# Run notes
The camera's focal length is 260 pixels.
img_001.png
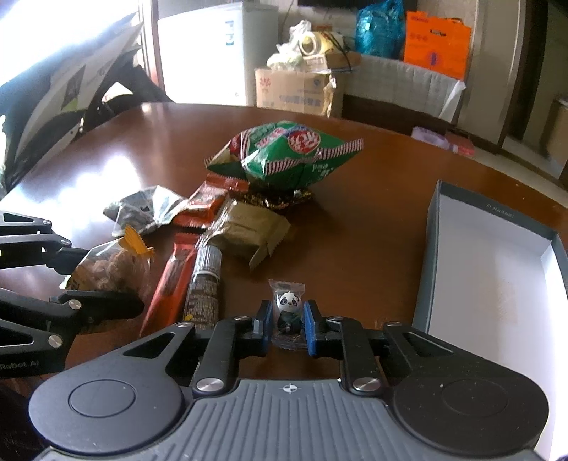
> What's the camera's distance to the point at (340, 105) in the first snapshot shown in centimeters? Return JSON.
{"value_cm": 159.3}
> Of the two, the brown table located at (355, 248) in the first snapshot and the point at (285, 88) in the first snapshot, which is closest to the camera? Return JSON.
{"value": "brown table located at (355, 248) in the first snapshot"}
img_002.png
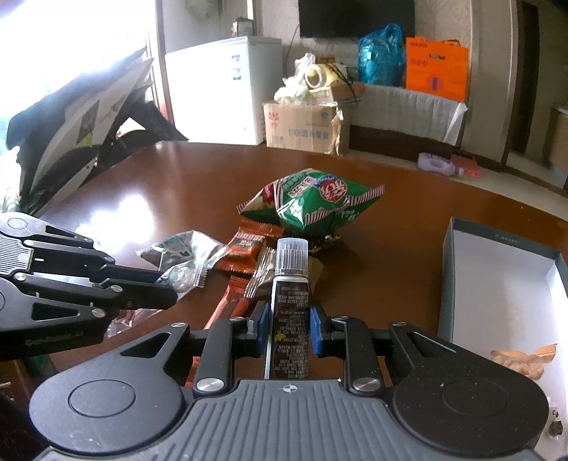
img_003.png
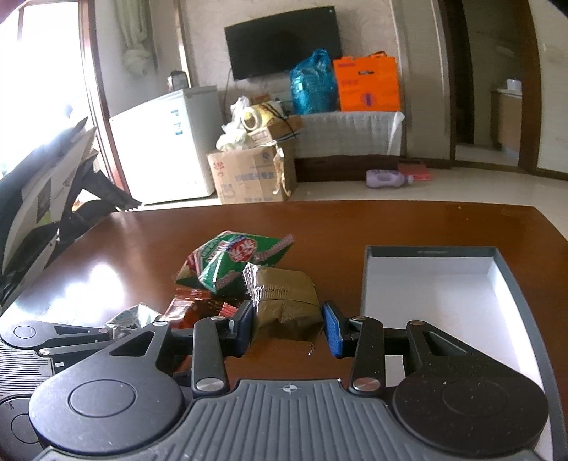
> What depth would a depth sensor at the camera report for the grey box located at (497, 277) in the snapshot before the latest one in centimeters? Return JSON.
{"value_cm": 23.3}
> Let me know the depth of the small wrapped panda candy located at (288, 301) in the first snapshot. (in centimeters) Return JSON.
{"value_cm": 14.8}
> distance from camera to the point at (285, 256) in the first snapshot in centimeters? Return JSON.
{"value_cm": 21.9}
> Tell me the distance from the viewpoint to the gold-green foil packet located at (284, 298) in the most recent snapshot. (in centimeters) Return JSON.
{"value_cm": 13.8}
